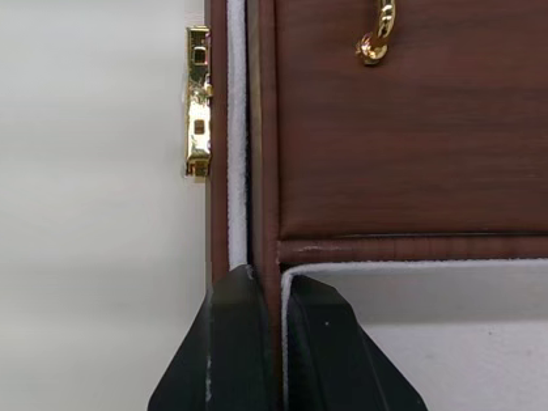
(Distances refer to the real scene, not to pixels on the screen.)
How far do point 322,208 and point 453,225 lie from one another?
0.02m

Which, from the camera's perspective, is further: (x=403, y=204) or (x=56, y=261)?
(x=56, y=261)

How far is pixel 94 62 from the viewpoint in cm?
16.5

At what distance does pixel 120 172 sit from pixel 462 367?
11.1cm

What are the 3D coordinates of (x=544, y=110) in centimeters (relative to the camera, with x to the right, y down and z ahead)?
(4.8, -1.7, 9.7)

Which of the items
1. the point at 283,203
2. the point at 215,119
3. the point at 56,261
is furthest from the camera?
the point at 56,261

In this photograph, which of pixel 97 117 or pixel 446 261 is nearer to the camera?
pixel 446 261

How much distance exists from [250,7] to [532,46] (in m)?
0.05

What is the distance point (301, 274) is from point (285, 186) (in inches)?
0.59

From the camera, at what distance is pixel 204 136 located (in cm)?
11.2

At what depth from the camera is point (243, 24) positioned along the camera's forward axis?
0.11 metres

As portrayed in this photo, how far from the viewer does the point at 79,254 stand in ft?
0.50

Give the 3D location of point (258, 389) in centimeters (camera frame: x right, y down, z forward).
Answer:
(-0.2, 2.3, 6.1)

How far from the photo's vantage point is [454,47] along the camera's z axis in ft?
0.32

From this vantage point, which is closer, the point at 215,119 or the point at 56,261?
the point at 215,119

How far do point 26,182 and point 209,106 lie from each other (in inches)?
3.05

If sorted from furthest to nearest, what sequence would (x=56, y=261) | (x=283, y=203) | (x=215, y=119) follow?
(x=56, y=261)
(x=215, y=119)
(x=283, y=203)

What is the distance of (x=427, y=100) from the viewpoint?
0.09 meters

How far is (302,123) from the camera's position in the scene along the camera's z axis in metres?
0.09

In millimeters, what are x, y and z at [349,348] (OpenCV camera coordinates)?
(10, 20, 70)

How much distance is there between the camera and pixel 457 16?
98 millimetres

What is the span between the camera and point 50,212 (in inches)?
6.02
